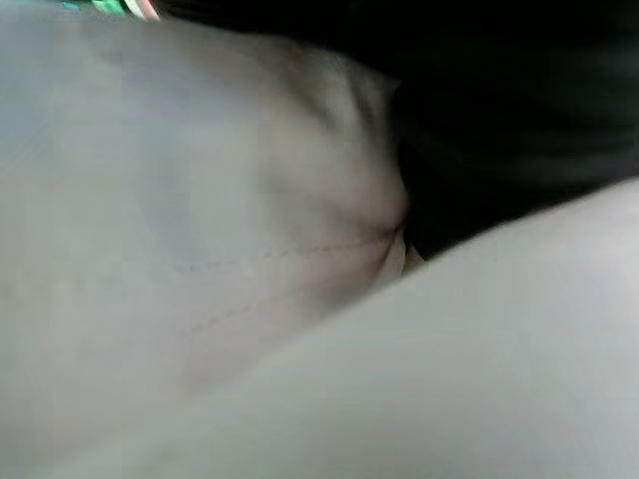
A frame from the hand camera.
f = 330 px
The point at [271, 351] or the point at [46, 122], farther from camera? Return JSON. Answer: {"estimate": "point at [271, 351]"}
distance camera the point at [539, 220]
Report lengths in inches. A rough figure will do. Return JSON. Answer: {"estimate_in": 4}
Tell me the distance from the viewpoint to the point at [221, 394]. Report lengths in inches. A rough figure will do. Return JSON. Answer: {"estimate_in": 3}
